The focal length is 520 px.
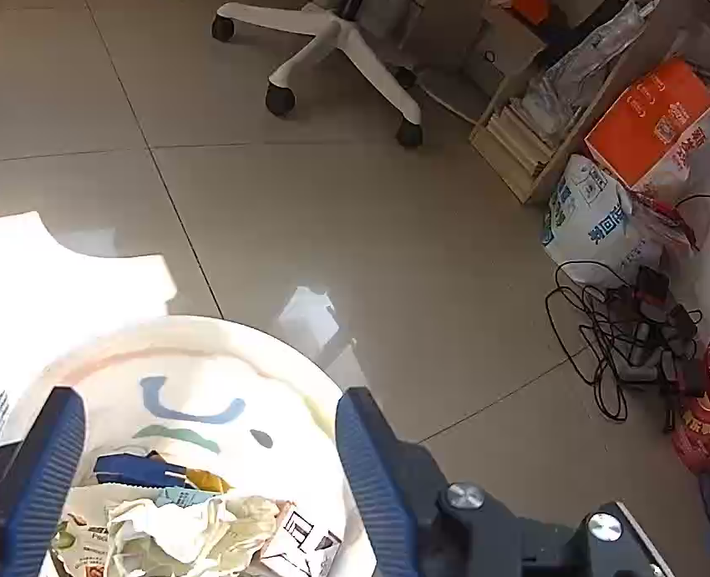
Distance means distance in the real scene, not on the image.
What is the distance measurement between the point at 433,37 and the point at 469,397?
1.166 m

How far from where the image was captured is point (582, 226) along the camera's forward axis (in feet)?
3.615

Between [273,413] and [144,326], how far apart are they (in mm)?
104

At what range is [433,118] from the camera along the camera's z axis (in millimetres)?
1319

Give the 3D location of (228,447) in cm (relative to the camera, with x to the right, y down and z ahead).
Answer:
(-8.8, 11.6, 35.4)

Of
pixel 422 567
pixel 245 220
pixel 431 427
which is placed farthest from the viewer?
pixel 245 220

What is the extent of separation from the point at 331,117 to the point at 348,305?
0.505 meters

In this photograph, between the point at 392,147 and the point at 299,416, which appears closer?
the point at 299,416

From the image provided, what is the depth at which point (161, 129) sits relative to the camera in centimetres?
81.9

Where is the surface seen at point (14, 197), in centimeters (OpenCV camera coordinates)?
(-46.7, -12.9, 59.4)

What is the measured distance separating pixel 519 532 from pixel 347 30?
1.188m

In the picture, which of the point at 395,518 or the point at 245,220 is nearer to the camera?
the point at 395,518

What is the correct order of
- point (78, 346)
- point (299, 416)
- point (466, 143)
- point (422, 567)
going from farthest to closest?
1. point (466, 143)
2. point (299, 416)
3. point (78, 346)
4. point (422, 567)

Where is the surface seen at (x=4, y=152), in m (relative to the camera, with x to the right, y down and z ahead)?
(-0.524, -0.212, 0.631)

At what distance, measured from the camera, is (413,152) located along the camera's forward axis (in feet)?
3.764

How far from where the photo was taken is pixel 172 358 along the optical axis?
27.3 centimetres

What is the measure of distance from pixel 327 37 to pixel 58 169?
2.260 feet

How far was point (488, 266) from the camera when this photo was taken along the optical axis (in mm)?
1005

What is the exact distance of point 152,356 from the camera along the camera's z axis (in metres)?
0.263

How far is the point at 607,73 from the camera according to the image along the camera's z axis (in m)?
0.995

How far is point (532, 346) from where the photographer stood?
0.923 m

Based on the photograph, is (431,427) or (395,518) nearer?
(395,518)

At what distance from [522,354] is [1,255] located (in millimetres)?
845
